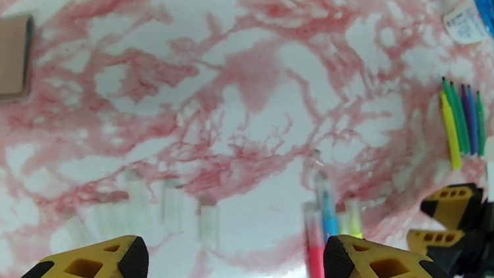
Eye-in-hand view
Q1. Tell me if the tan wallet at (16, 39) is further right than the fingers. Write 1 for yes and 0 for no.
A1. 0

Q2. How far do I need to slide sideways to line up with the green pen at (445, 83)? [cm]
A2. right 30

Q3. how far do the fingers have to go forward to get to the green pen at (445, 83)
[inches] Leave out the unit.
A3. 9

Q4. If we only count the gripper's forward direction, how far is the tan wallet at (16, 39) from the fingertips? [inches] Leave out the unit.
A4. 5

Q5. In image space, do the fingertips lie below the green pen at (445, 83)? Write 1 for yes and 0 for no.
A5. 1

